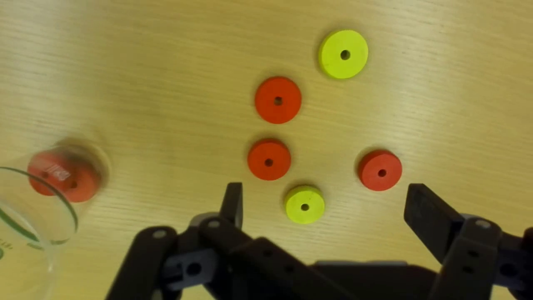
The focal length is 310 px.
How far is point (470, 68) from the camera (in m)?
0.25
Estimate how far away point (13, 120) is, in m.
0.25
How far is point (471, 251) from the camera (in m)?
0.09
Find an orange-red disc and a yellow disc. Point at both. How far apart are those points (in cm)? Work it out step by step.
Orange-red disc: at (269, 152), depth ≈ 25.6 cm
Yellow disc: at (305, 214), depth ≈ 28.1 cm
Difference across the image ≈ 6.6 cm
Depth difference = 28.1 - 25.6 = 2.5 cm
Total distance = √(difference across the image² + depth difference²) = √(6.6² + 2.5²) = 7.1 cm
